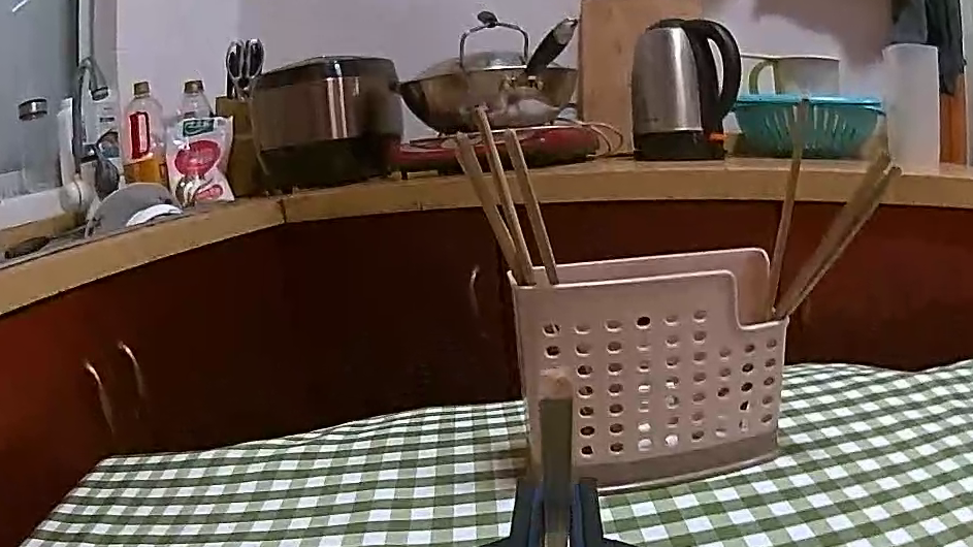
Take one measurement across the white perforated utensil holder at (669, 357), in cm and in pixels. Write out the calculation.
True size ≈ 15.4 cm
Edges: (644, 258), (666, 479)
Size in the image = sqrt((666 - 644)^2 + (479 - 258)^2) = 222 px
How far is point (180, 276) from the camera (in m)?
0.715
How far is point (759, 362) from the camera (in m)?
0.420
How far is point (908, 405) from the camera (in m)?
0.503
